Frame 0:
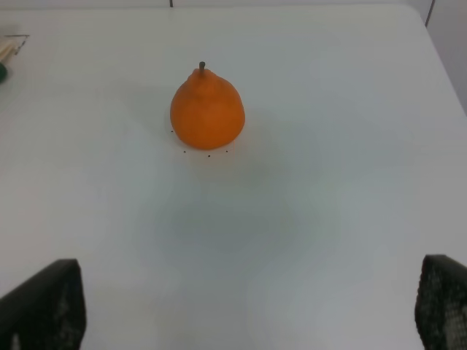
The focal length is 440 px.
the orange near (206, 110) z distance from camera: 44.8 centimetres
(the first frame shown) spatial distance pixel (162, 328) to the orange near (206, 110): 21.1 centimetres
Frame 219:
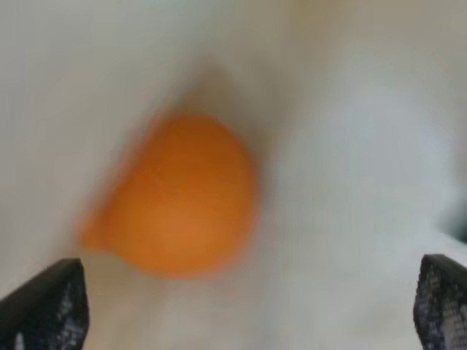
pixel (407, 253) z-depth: 20.0 centimetres
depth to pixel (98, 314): 25.7 centimetres
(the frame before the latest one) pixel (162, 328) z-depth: 35.8 centimetres
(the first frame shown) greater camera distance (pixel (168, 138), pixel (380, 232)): Pixel (168, 138)
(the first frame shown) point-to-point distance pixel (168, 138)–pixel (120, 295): 19.3 centimetres
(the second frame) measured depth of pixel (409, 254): 20.0 centimetres
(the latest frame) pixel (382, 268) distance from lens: 20.3 centimetres
